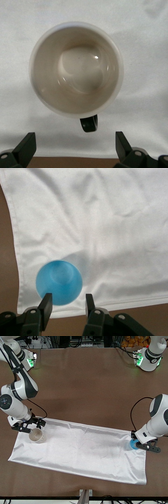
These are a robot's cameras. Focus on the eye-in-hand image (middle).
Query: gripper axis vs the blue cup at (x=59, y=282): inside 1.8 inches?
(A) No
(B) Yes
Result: B
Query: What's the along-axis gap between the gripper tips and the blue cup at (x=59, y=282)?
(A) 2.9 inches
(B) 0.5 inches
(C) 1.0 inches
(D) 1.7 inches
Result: A
